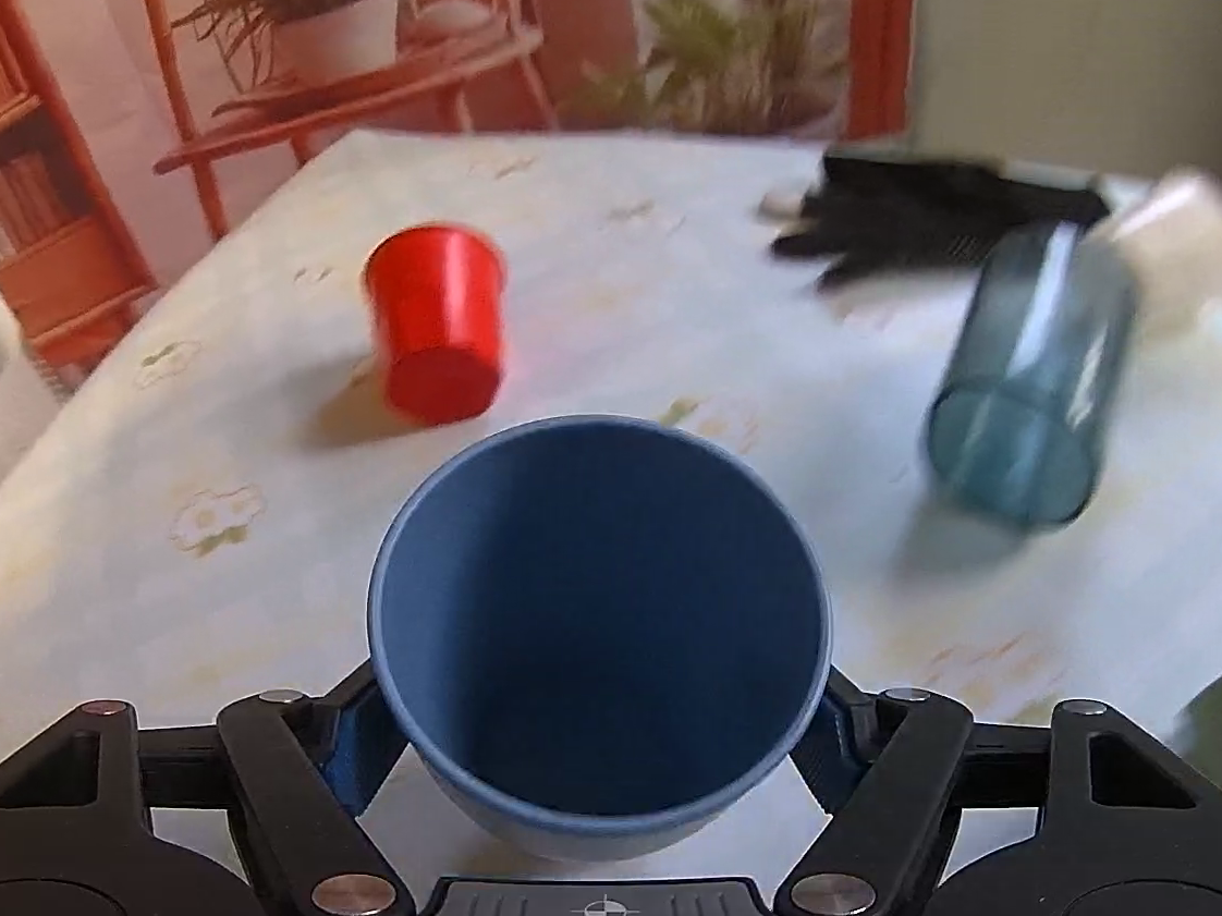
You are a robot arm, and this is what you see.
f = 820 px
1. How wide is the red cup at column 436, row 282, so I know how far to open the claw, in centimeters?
5.3 cm
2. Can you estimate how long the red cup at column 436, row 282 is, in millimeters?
85 mm
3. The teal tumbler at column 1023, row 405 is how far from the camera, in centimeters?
22.3 cm
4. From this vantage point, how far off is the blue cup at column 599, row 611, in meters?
0.147 m
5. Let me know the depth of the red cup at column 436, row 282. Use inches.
12.7 in
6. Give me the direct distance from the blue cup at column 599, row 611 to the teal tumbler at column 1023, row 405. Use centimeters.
15.7 cm
